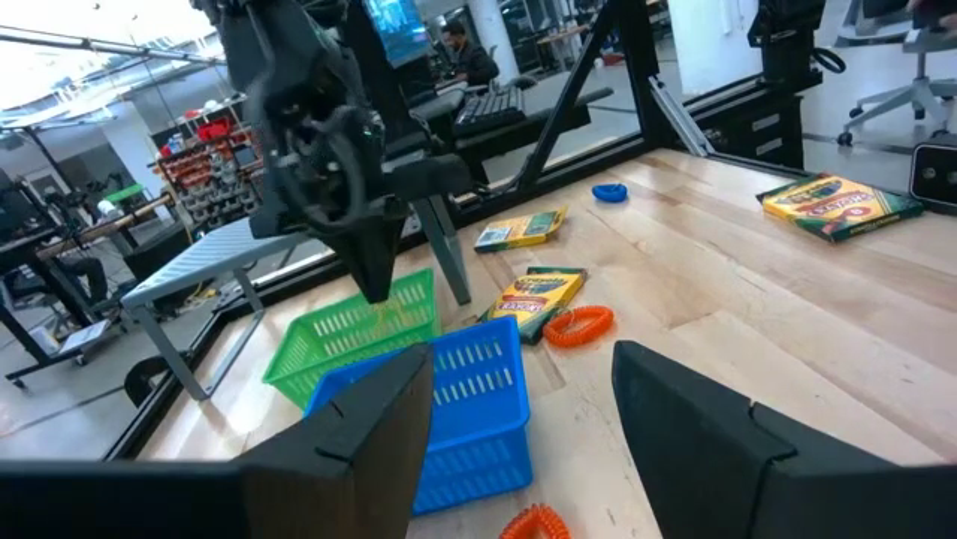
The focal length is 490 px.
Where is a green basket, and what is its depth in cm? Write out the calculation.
Pixel: (350, 331)
Edge pixels: (266, 382), (432, 291)
Size in pixels = sqrt((432 - 266)**2 + (382 - 291)**2) = 189 px
True size ~ 17.1 cm
Depth = focal length * true size / size in pixels = 490 * 17.1 / 189 = 44.3 cm
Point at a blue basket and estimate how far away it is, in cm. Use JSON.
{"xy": [476, 466], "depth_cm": 26.6}
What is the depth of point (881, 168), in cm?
226.4
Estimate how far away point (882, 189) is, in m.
0.413
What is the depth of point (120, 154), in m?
3.934
